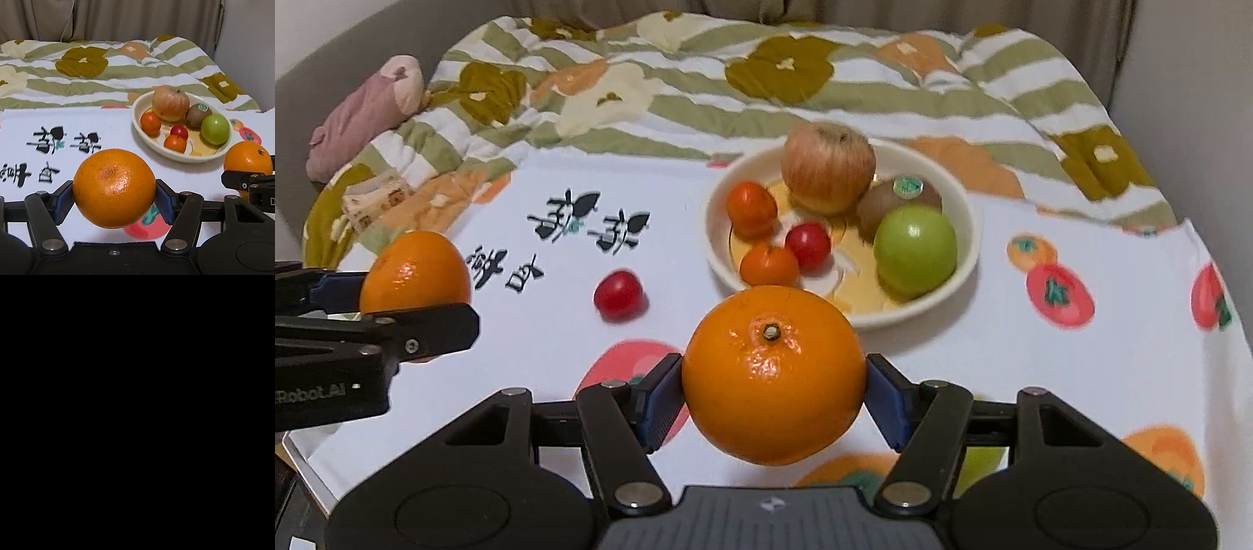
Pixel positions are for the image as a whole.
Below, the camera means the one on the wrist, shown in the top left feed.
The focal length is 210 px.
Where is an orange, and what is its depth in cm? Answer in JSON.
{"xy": [114, 188], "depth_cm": 12.1}
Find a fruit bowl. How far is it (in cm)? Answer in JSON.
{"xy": [182, 156], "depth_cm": 29.7}
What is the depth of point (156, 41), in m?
1.186
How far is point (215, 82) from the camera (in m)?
0.913
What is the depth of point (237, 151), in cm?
19.2
